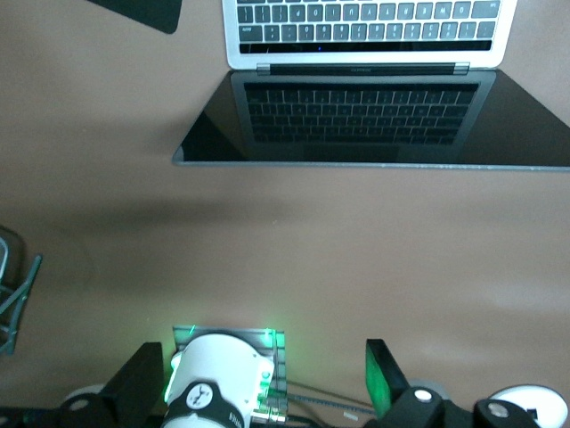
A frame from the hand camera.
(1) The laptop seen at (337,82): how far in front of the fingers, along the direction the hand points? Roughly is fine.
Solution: 0.22 m
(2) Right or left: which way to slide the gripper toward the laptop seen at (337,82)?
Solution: Right
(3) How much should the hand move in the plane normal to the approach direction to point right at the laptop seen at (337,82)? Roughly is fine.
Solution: 0.06 m to the right; 0.19 m up
